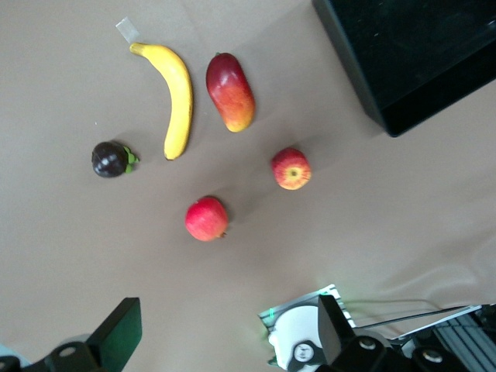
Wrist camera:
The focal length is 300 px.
If a loop walks image rows from top to bottom, which of the banana or the apple does it hit last?
The apple

If the apple is dragged toward the banana, which side of the apple trails, left or right?
Right

Trimming the picture from its left side, which would disappear sooner: the banana or the apple?
The banana

The box at (418, 55) gets reached by a sideways scan starting at the image centre if the scan goes which way, left or right?
Right

Would lifting the box at (418, 55) straight up in the picture leave it on the right side of the image?
Yes

